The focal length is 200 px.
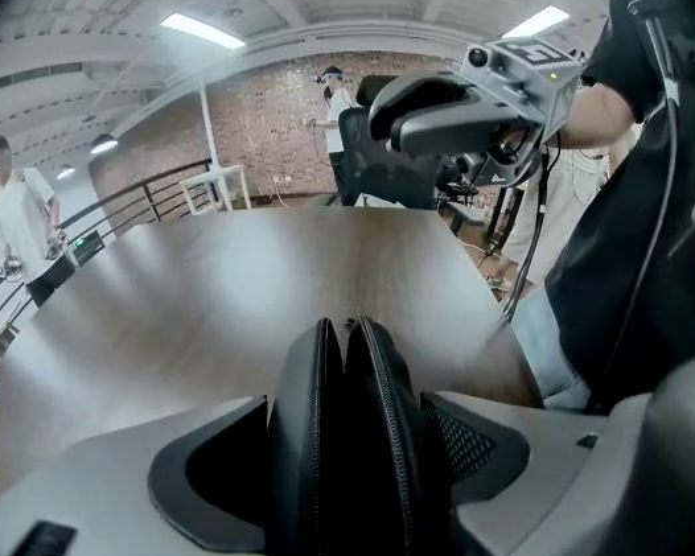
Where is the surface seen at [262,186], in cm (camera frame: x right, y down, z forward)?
(-162.2, -177.3, 352.9)

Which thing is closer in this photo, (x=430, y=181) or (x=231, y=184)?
(x=430, y=181)

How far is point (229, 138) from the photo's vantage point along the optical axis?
9.764 ft

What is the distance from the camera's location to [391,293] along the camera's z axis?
24.6 cm

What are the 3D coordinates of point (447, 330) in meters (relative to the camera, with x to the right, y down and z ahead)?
(0.107, 0.056, 0.197)

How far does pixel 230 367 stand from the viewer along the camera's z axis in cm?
16.2

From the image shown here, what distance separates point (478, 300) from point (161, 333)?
16.09 inches

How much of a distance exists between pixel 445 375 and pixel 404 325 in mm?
66

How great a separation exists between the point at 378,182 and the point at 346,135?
0.281 metres

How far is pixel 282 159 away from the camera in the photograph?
3220 millimetres

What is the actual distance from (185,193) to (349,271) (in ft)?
11.174

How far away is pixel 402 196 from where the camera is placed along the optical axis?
0.929 meters

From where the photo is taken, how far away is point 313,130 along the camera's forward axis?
290.8 centimetres

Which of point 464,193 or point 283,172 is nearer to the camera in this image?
point 464,193

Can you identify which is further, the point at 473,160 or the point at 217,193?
the point at 217,193

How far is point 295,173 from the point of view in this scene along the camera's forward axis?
11.045 ft

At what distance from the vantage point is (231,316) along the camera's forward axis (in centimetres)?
21.7
